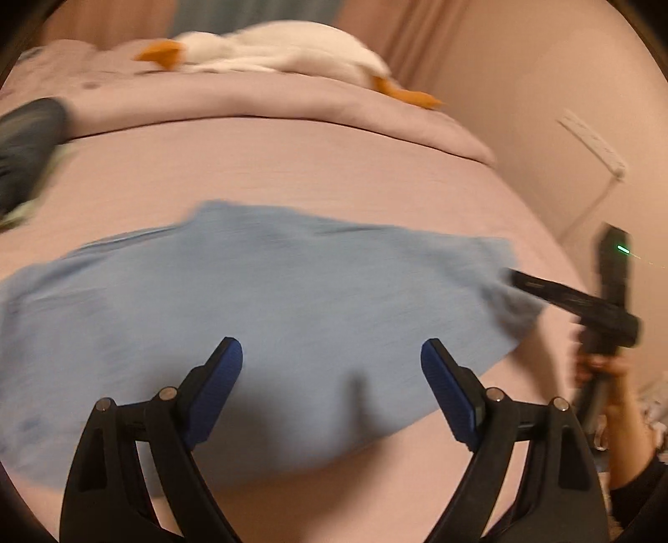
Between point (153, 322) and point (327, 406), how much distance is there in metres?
0.125

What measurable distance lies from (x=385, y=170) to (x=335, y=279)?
0.877 ft

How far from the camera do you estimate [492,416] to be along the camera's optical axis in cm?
5.7

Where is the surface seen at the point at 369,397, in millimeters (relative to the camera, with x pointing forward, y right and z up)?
(157, 23, -83)

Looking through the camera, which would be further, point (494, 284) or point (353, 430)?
point (494, 284)

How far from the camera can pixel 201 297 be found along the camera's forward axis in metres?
0.160

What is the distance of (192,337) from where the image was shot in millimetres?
141

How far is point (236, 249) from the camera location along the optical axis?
193 mm

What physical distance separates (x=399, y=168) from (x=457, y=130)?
414 mm

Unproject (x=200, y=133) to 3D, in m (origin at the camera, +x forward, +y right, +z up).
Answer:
(0.305, -0.201, 0.208)

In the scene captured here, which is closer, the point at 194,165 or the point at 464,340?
the point at 464,340

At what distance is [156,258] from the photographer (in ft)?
0.531

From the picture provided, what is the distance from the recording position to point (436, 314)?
22.4cm

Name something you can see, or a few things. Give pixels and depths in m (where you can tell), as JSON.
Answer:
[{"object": "pink bed", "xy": [334, 166], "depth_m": 0.347}, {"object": "power strip", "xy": [592, 141]}]

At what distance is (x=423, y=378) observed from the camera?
0.179 meters

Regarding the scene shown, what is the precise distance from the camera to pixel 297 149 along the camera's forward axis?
34.7cm

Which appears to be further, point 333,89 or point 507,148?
point 507,148

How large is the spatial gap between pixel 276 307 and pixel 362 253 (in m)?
0.101
